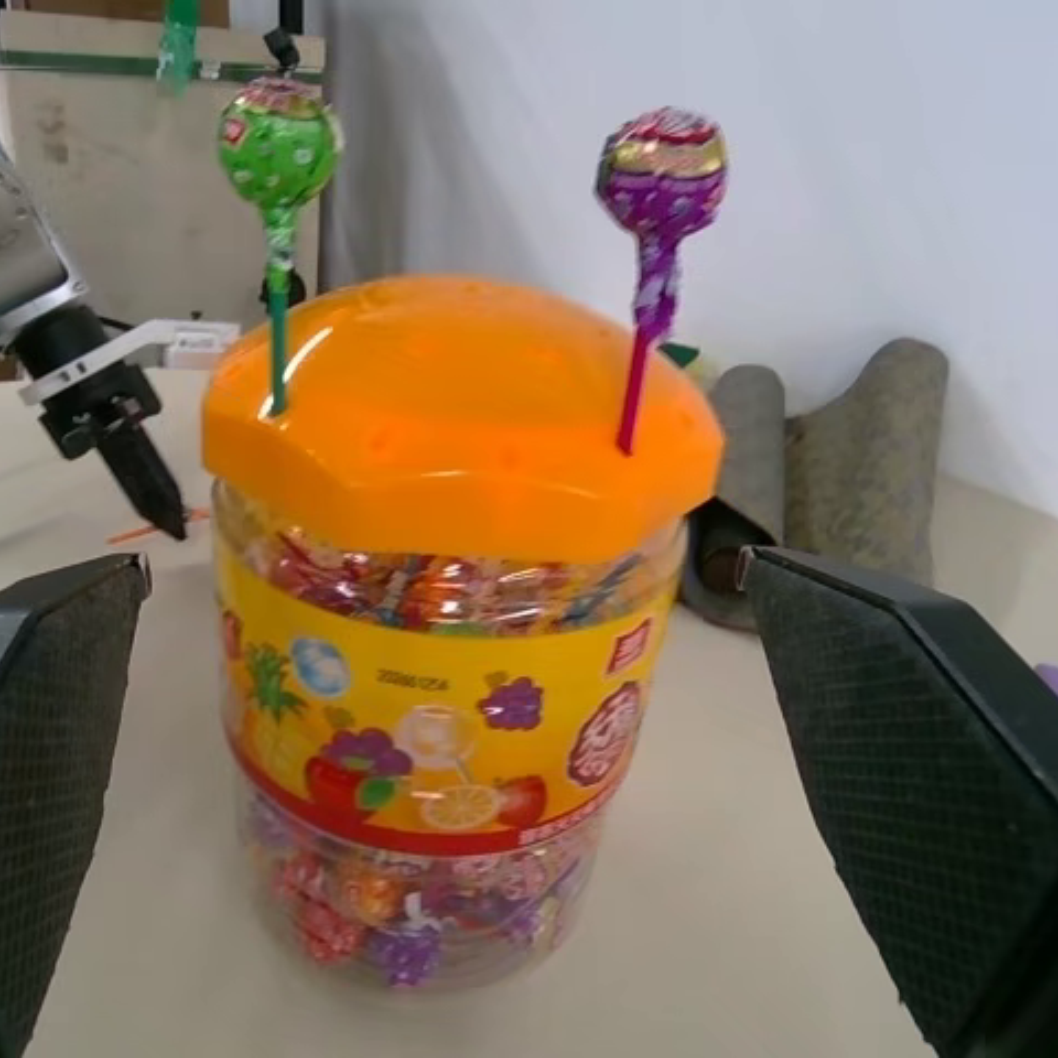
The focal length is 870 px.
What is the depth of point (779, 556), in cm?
9.7
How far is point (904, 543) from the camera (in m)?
0.496
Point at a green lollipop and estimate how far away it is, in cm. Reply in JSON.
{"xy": [281, 142], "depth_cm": 18.2}
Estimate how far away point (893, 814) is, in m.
0.072
